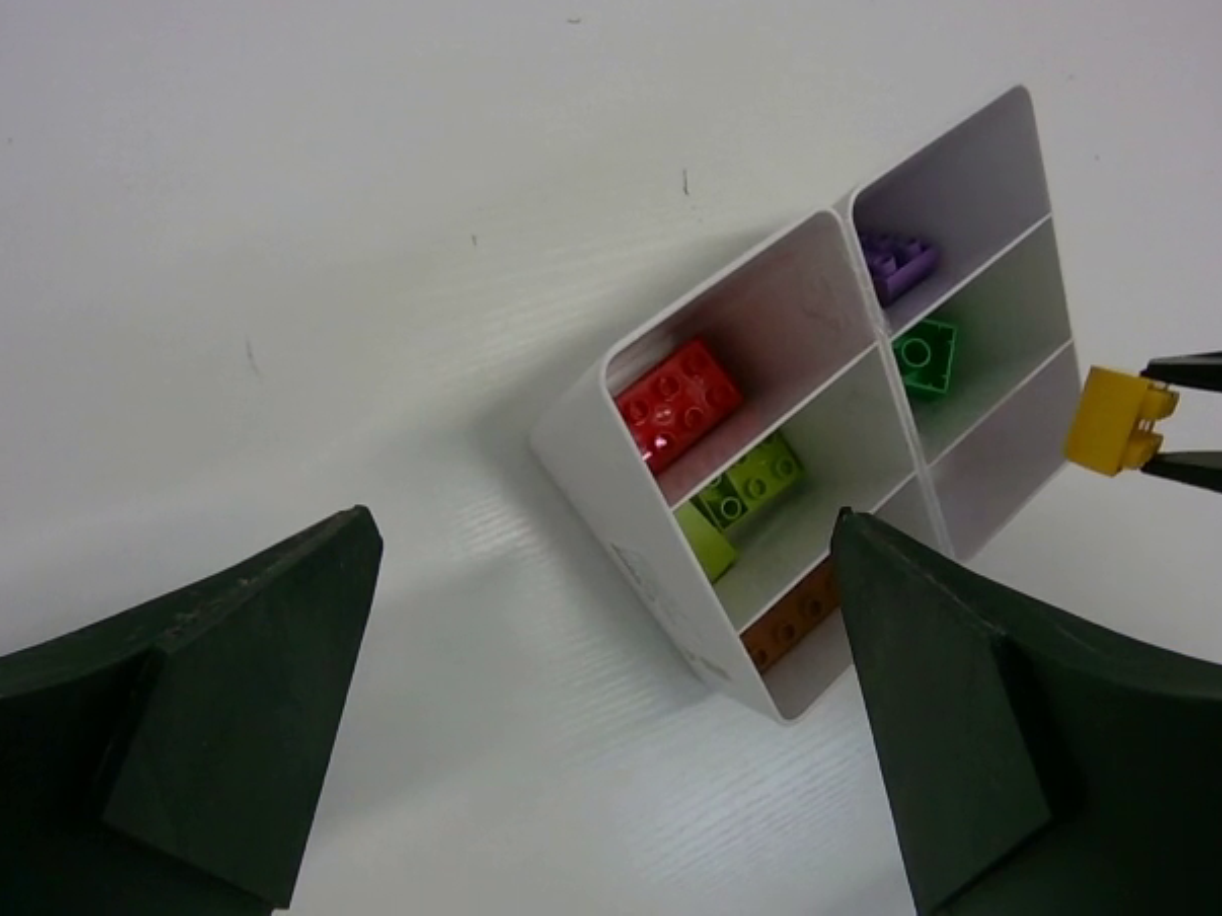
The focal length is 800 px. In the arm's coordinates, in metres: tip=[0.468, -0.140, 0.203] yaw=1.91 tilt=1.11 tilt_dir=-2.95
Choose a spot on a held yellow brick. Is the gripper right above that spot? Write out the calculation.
Held yellow brick: pixel (1119, 422)
Where the gripper would land: (489, 570)
Gap right in the picture ≈ 0.194 m
Gap up in the picture ≈ 0.044 m
Picture right, in the arm's axes = (cos(yaw), sin(yaw)) = (cos(1.91), sin(1.91)) = (-0.333, 0.943)
Picture up, in the arm's axes = (-sin(yaw), cos(yaw)) = (-0.943, -0.333)
Move = gap right × picture right + gap up × picture up = 0.194 × (-0.333, 0.943) + 0.044 × (-0.943, -0.333) = (-0.106, 0.168) m
Goal = tip + move = (0.468, -0.140) + (-0.106, 0.168) = (0.362, 0.028) m
Distance to move = √((-0.106)² + 0.168²) = 0.199 m
Lined up (within 0.02 m)? 0.199 ≥ 0.02, so no
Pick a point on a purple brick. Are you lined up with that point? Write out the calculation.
Purple brick: pixel (898, 260)
Where the gripper would land: (489, 570)
Gap right in the picture ≈ 0.166 m
Gap up in the picture ≈ 0.131 m
Picture right, in the arm's axes = (cos(yaw), sin(yaw)) = (cos(1.91), sin(1.91)) = (-0.333, 0.943)
Picture up, in the arm's axes = (-sin(yaw), cos(yaw)) = (-0.943, -0.333)
Move = gap right × picture right + gap up × picture up = 0.166 × (-0.333, 0.943) + 0.131 × (-0.943, -0.333) = (-0.179, 0.113) m
Goal = tip + move = (0.468, -0.140) + (-0.179, 0.113) = (0.289, -0.027) m
Distance to move = √((-0.179)² + 0.113²) = 0.212 m
Lined up (within 0.02 m)? 0.212 ≥ 0.02, so no
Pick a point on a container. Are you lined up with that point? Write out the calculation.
Container: pixel (651, 531)
Where the gripper would land: (489, 570)
Gap right in the picture ≈ 0.042 m
Gap up in the picture ≈ 0.008 m
Picture right, in the arm's axes = (cos(yaw), sin(yaw)) = (cos(1.91), sin(1.91)) = (-0.333, 0.943)
Picture up, in the arm's axes = (-sin(yaw), cos(yaw)) = (-0.943, -0.333)
Move = gap right × picture right + gap up × picture up = 0.042 × (-0.333, 0.943) + 0.008 × (-0.943, -0.333) = (-0.022, 0.037) m
Goal = tip + move = (0.468, -0.140) + (-0.022, 0.037) = (0.446, -0.103) m
Distance to move = √((-0.022)² + 0.037²) = 0.043 m
Lined up (within 0.02 m)? 0.043 ≥ 0.02, so no
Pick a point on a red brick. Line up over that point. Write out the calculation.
Red brick: pixel (681, 400)
Where the gripper would land: (489, 570)
Gap right in the picture ≈ 0.068 m
Gap up in the picture ≈ 0.065 m
Picture right, in the arm's axes = (cos(yaw), sin(yaw)) = (cos(1.91), sin(1.91)) = (-0.333, 0.943)
Picture up, in the arm's axes = (-sin(yaw), cos(yaw)) = (-0.943, -0.333)
Move = gap right × picture right + gap up × picture up = 0.068 × (-0.333, 0.943) + 0.065 × (-0.943, -0.333) = (-0.084, 0.042) m
Goal = tip + move = (0.468, -0.140) + (-0.084, 0.042) = (0.384, -0.098) m
Distance to move = √((-0.084)² + 0.042²) = 0.094 m
Already lined up (within 0.02 m)? 0.094 ≥ 0.02, so no
